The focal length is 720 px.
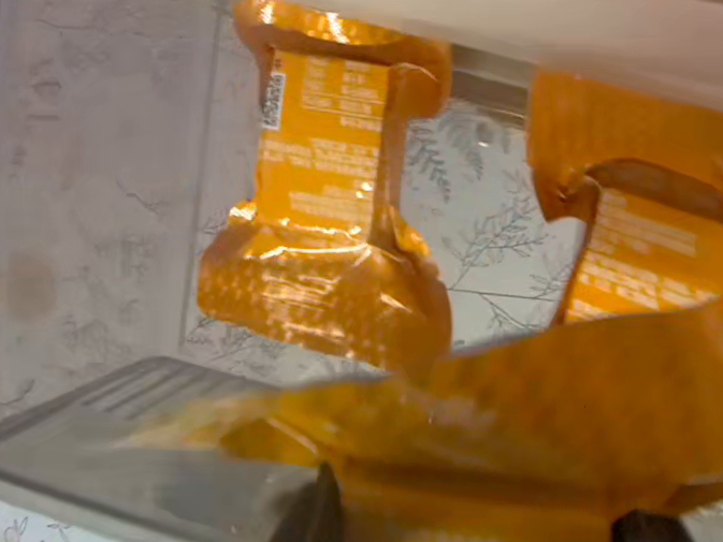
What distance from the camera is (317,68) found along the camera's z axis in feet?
0.57

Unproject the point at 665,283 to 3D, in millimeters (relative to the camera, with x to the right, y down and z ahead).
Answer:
(66, 3, 151)

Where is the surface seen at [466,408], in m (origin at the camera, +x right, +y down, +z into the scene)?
(0.012, 0.014, 0.085)

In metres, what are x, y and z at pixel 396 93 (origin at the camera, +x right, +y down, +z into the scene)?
(0.009, -0.040, 0.170)

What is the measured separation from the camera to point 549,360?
0.269 feet

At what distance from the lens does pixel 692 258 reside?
14.8 centimetres

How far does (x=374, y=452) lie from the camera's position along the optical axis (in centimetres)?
9.1

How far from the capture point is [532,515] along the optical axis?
0.274 feet

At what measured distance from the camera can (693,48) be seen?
0.08 metres

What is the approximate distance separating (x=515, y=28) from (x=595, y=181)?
79 millimetres

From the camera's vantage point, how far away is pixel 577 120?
15.2cm

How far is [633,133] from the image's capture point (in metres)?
0.15

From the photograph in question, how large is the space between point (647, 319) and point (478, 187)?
0.28 m

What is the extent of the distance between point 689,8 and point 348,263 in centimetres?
11.3

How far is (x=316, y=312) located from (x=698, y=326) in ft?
0.37

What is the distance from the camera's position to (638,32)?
80 millimetres
